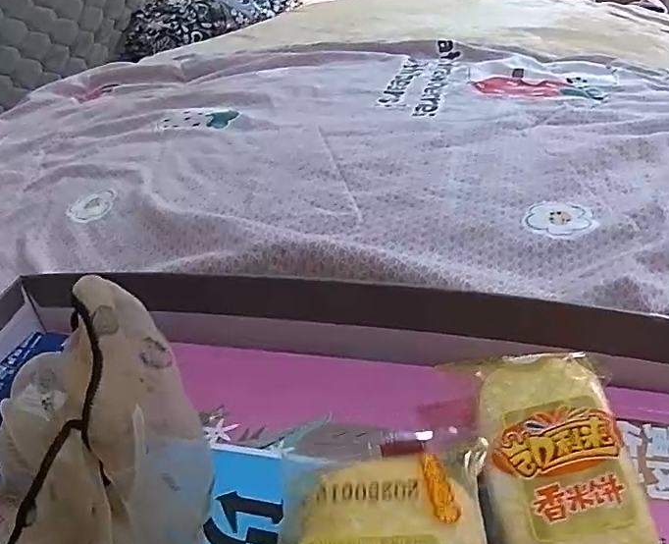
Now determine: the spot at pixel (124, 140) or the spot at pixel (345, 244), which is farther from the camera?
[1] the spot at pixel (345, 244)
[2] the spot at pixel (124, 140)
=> 2
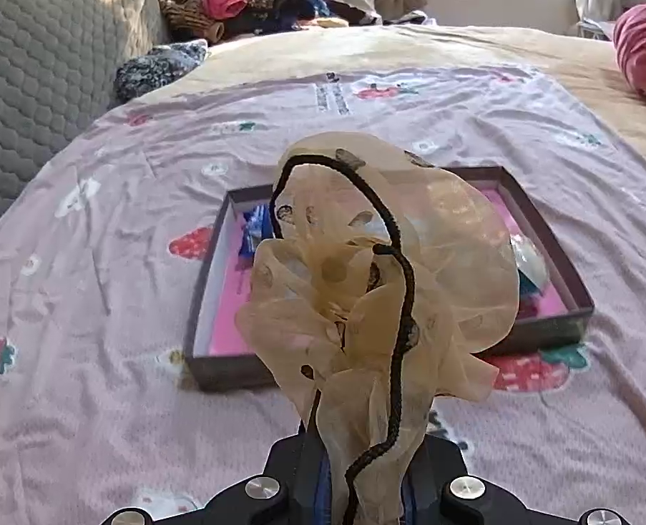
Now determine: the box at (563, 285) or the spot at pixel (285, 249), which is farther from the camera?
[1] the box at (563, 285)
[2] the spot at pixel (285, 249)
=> 1
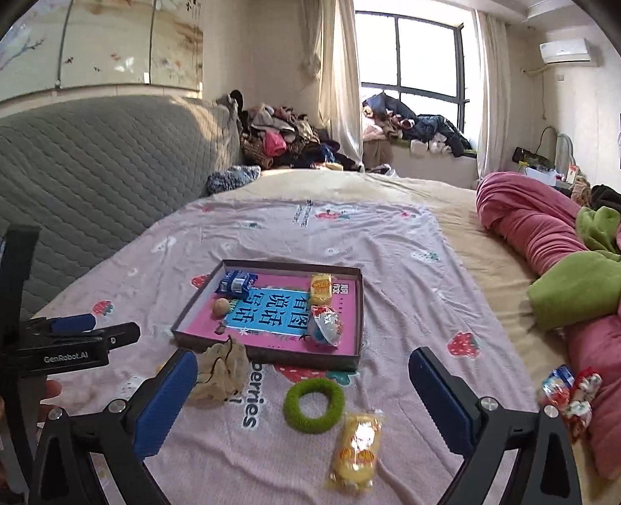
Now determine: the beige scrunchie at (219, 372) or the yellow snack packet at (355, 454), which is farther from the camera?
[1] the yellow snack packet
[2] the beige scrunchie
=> 2
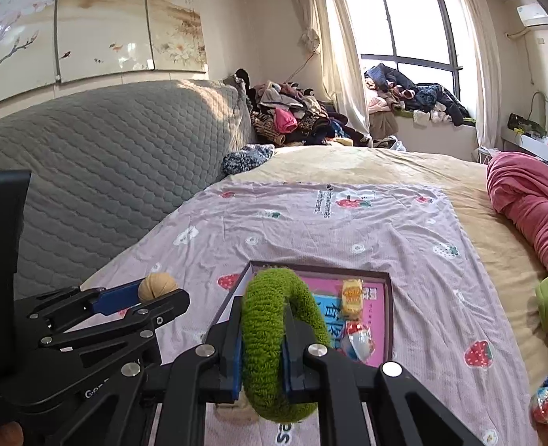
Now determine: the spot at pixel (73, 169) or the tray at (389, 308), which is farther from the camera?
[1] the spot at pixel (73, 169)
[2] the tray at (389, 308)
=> 1
